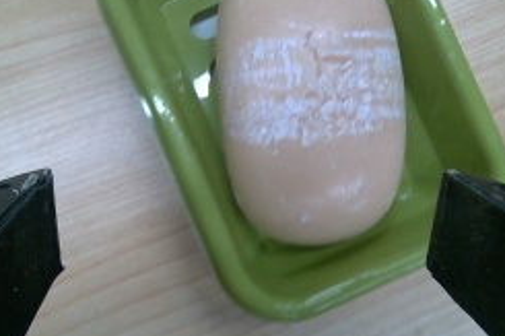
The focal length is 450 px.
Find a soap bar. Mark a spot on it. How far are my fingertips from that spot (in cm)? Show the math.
Where the fingertips would meet: at (236, 215), depth ≈ 11.4 cm
Soap bar: at (308, 60), depth ≈ 12.6 cm
Ahead = object depth − fingertip depth = 12.6 − 11.4 = 1.2 cm
Right of the fingertips ≈ 2.1 cm
Down from the fingertips ≈ -4.3 cm
Distance = √(ahead² + right² + down²) = √(1.2² + 2.1² + (-4.3)²) = 4.9 cm
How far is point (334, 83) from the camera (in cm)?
12.7
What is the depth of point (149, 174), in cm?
16.2
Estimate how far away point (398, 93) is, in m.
0.13
